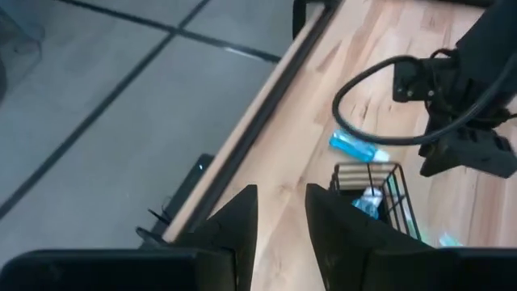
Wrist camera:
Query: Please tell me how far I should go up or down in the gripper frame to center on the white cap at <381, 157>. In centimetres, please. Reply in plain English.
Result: For the arm to point straight at the white cap at <381, 157>, its up/down shift in the tool frame is 9.5 cm down.
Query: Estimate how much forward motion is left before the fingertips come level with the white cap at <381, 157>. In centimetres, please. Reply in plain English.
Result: The along-axis distance from the fingertips to the white cap at <381, 157> works out to 27.7 cm.
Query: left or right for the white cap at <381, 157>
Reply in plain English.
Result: For alignment with the white cap at <381, 157>, the direction of travel is right.
